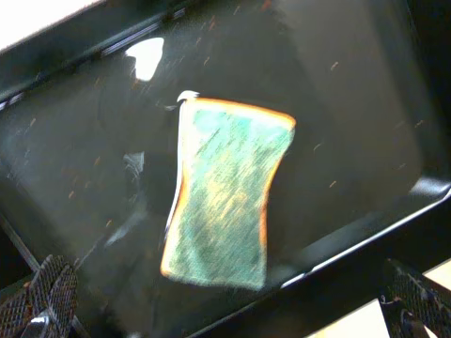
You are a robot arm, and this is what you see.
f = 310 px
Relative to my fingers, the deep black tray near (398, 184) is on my right.
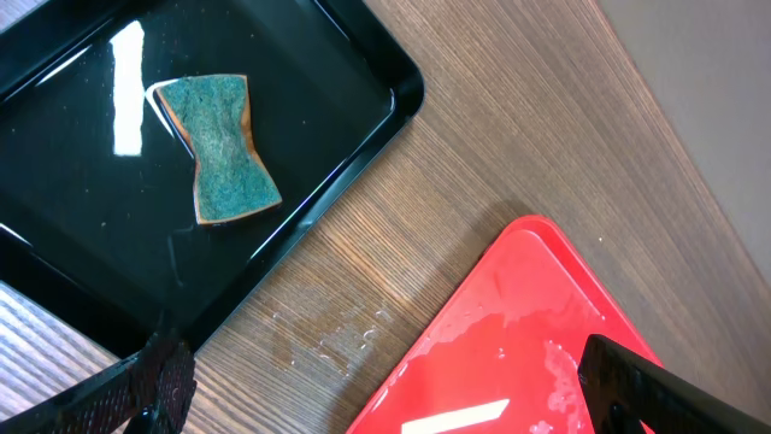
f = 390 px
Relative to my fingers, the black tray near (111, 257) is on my left.
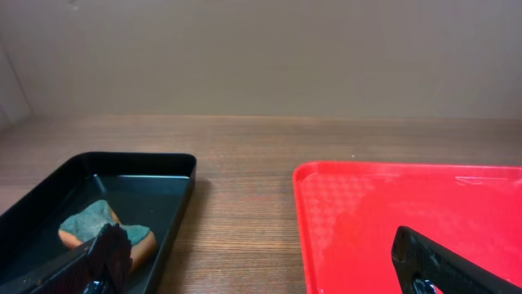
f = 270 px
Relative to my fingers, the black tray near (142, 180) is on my left.
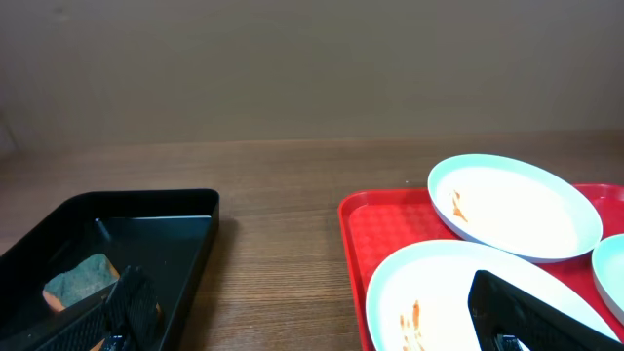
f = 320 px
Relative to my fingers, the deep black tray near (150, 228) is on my left.
